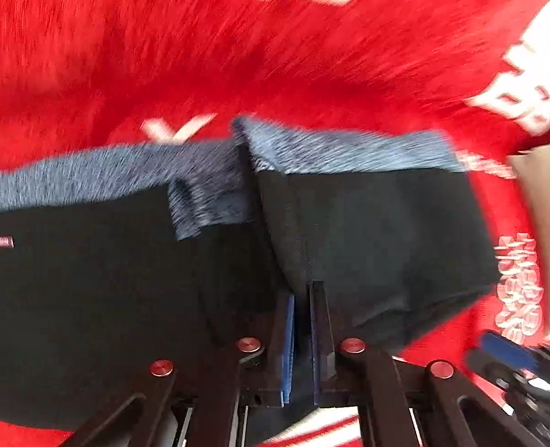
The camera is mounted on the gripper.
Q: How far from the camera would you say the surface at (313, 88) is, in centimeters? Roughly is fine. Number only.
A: 24
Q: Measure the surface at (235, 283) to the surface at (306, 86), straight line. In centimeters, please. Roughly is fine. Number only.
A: 18
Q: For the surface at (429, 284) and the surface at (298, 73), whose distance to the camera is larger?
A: surface at (298, 73)
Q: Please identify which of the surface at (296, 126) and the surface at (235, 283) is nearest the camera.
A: surface at (235, 283)
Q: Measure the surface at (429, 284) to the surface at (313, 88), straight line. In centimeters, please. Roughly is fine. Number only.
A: 20
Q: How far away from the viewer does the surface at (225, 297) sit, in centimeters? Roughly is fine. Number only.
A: 17
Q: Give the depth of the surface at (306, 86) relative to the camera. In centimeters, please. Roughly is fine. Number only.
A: 24
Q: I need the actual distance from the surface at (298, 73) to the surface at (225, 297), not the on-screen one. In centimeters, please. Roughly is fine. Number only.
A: 19
